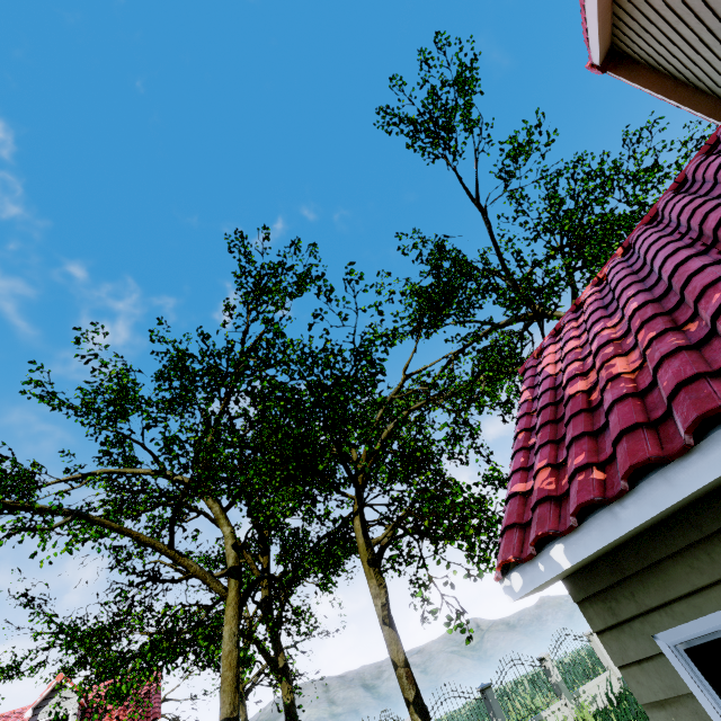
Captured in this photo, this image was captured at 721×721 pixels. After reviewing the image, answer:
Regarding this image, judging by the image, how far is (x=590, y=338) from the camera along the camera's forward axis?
188 inches

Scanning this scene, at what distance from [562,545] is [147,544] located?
12.9 metres

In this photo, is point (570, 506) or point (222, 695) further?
point (222, 695)

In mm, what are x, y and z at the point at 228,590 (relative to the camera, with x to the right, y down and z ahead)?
(-4280, 7449, 11656)

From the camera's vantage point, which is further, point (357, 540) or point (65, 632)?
point (65, 632)

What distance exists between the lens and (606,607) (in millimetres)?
3240

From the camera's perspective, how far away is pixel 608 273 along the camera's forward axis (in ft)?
18.8

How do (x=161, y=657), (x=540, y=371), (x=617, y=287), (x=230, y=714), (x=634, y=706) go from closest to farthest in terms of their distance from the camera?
1. (x=617, y=287)
2. (x=540, y=371)
3. (x=230, y=714)
4. (x=634, y=706)
5. (x=161, y=657)

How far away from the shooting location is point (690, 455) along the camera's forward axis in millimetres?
2402

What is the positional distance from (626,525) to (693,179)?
16.2 ft

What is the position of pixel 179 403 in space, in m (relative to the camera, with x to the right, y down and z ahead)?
(-7.70, 1.85, 15.34)

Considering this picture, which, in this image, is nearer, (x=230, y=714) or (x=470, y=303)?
(x=230, y=714)

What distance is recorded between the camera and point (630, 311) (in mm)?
4113

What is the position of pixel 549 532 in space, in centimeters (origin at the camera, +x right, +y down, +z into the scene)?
(165, 151, 316)

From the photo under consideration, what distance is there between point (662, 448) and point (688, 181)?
4738 millimetres

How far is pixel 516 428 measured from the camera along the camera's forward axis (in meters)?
5.53

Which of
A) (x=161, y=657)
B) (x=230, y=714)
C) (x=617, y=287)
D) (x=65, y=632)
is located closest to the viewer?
(x=617, y=287)

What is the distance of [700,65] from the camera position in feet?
18.1

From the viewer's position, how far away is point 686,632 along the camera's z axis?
2738 mm

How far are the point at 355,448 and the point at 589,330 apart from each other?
533 inches

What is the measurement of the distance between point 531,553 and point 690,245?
368 cm

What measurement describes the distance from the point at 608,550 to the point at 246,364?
6817 mm

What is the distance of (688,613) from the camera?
2.74m
